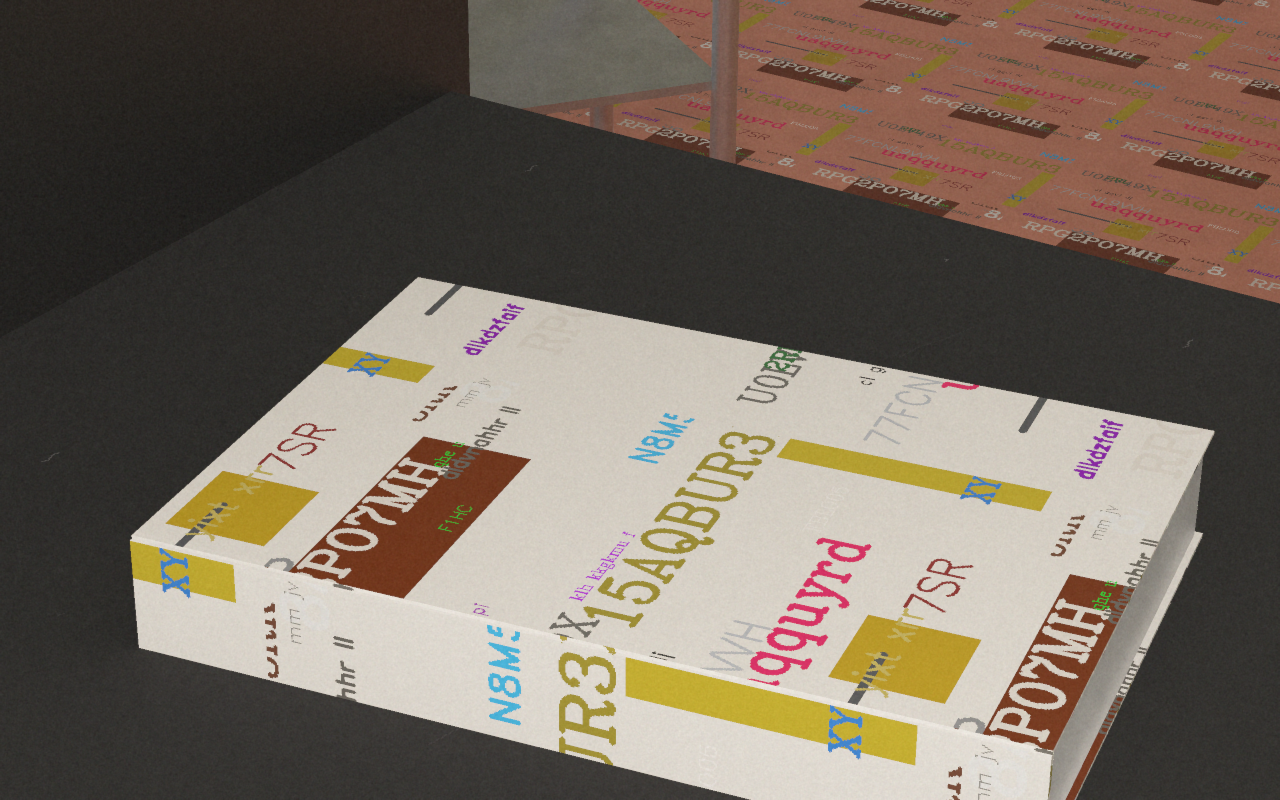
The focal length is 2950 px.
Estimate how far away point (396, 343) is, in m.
0.85
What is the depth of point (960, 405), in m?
0.82
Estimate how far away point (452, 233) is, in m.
0.99
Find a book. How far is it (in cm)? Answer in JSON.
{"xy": [686, 553], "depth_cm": 74.6}
